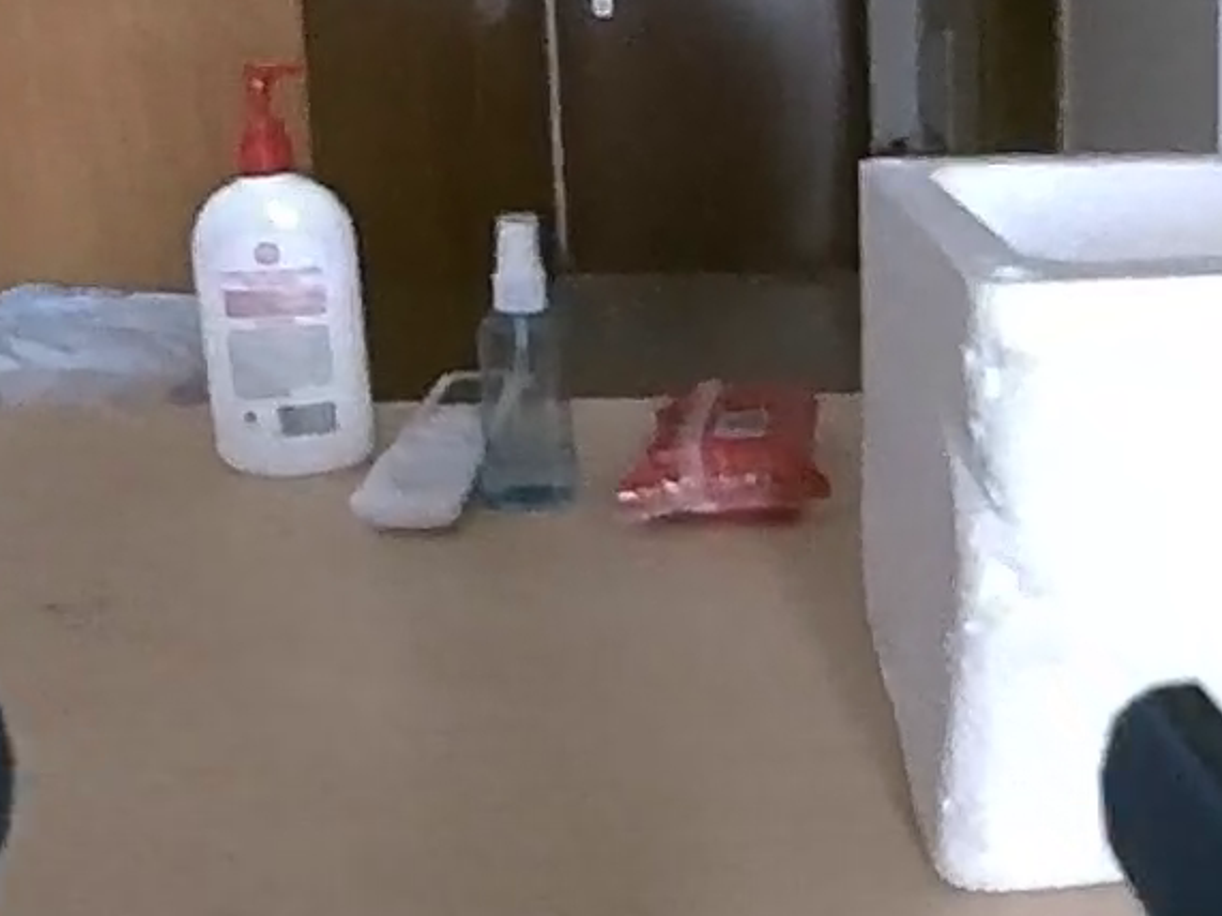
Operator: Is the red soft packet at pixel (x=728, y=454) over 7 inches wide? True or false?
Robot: False.
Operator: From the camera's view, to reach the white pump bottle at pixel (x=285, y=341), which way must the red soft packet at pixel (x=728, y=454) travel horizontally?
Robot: Left.
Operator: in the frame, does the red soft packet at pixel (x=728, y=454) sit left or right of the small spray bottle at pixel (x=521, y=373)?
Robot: Right.
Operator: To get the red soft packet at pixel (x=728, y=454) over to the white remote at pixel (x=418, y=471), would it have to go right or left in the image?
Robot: Left.
